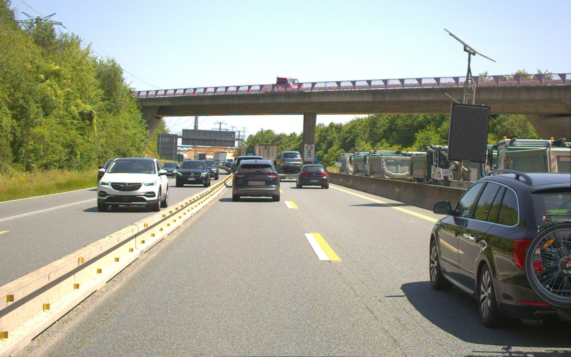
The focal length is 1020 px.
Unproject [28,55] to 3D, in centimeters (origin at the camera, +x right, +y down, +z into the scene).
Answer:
(-1734, -806, 6923)

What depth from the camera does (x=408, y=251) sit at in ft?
57.8

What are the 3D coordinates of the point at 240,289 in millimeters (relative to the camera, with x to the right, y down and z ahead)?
(-514, 1354, 12100)

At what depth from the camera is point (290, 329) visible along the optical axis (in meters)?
9.28

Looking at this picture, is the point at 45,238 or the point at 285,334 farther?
the point at 45,238

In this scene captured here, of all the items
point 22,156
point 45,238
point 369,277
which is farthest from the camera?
point 22,156

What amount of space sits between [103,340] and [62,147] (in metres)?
54.5

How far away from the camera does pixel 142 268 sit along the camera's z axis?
14298 mm

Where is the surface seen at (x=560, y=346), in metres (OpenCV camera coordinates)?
(2.25, 1.39, 8.31)

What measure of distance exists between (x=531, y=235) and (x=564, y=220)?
28 cm

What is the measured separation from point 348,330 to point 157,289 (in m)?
3.66

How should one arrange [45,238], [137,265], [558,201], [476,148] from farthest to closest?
[476,148] > [45,238] > [137,265] > [558,201]

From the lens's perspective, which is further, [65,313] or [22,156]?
[22,156]

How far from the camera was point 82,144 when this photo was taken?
67.7 meters

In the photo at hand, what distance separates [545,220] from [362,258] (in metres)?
8.17

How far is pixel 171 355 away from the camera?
8.02 metres

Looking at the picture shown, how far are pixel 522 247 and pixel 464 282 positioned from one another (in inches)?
127

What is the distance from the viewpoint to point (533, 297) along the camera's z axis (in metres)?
7.90

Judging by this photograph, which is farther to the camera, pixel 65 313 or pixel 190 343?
pixel 65 313

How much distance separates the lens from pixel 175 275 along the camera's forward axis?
13511 mm

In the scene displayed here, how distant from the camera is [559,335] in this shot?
829 centimetres

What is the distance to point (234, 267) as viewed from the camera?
14.5m

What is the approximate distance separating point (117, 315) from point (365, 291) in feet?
10.7
